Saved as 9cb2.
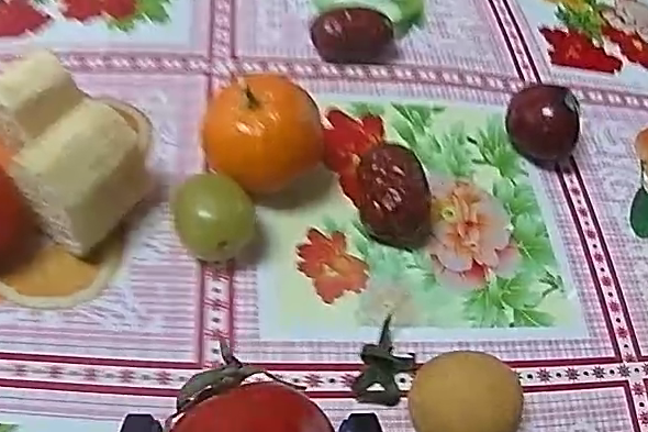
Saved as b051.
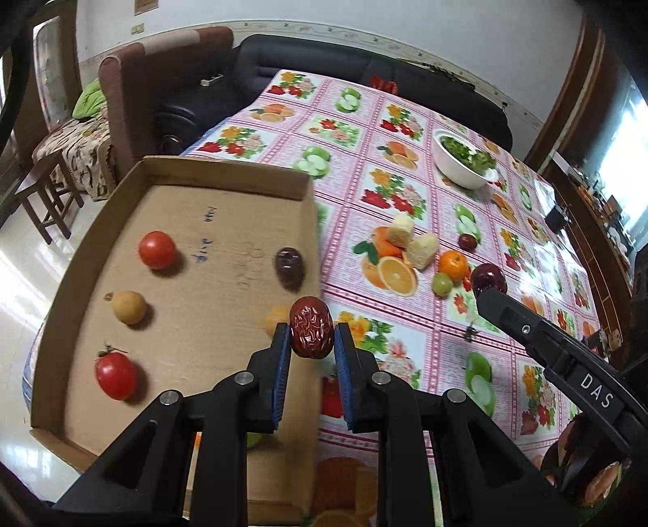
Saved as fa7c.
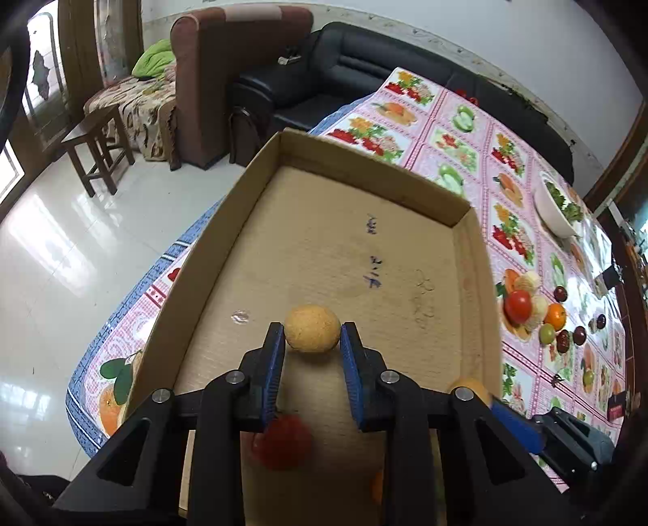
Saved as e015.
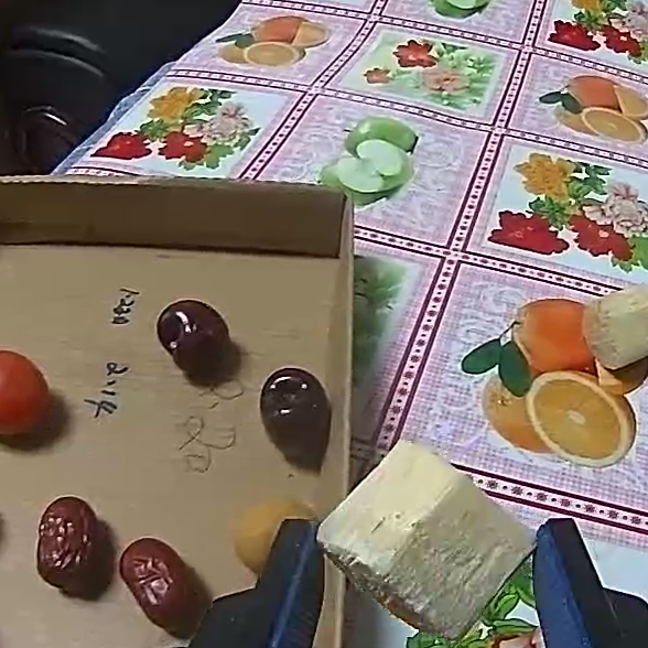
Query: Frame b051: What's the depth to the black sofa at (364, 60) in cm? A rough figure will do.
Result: 105 centimeters.
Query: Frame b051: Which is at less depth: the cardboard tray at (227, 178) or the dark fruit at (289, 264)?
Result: The dark fruit.
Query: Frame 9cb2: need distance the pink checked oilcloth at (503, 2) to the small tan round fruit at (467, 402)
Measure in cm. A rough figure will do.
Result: 21 centimeters.
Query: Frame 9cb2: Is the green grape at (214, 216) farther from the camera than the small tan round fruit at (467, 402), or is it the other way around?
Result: The green grape.
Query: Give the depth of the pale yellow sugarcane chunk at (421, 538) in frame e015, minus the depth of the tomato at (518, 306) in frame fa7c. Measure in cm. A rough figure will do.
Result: -7 centimeters.
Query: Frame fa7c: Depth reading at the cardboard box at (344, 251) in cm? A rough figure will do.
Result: 19 centimeters.
